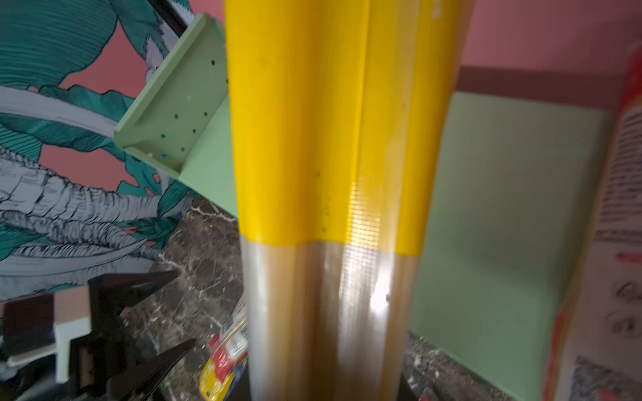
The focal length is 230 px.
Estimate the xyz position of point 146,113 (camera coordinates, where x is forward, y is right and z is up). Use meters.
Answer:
(0.269, -0.206, 0.105)

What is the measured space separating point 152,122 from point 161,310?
540mm

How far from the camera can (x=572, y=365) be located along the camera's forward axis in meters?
0.110

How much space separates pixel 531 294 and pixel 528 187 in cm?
6.9

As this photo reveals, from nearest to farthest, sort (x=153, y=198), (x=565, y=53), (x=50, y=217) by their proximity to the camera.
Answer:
(x=565, y=53) < (x=50, y=217) < (x=153, y=198)

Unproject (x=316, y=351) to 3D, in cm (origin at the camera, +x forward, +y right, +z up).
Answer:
(6.3, 0.0, -3.8)

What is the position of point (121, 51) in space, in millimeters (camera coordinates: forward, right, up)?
(515, -451, 336)

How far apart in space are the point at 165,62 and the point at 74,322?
267 mm

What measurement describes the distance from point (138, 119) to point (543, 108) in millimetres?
397

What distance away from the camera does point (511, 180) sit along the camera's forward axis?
0.165 m

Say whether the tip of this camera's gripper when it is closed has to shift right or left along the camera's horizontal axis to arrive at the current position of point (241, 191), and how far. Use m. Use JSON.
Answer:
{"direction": "left", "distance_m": 0.018}

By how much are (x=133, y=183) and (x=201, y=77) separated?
480 mm

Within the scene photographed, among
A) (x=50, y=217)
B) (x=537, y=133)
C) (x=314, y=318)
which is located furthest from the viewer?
(x=50, y=217)

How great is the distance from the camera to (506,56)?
280mm

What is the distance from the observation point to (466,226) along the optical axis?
0.542 ft

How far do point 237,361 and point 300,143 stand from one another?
0.502 metres

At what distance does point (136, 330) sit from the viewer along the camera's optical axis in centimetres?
61.9

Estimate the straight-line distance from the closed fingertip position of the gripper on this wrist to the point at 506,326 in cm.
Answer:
12.7

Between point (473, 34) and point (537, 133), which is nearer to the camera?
point (537, 133)

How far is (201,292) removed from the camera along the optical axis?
0.583m

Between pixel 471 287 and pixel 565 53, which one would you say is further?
pixel 565 53

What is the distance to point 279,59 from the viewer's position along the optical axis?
4.7 cm

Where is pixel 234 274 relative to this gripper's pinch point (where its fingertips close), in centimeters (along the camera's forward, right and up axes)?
(47.1, -21.0, -10.8)

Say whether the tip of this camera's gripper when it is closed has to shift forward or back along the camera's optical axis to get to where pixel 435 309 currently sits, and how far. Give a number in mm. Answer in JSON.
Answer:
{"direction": "forward", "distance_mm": 61}

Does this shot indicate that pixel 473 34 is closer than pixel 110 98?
Yes

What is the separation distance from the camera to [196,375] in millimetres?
509

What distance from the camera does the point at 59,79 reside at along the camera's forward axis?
17.98 inches
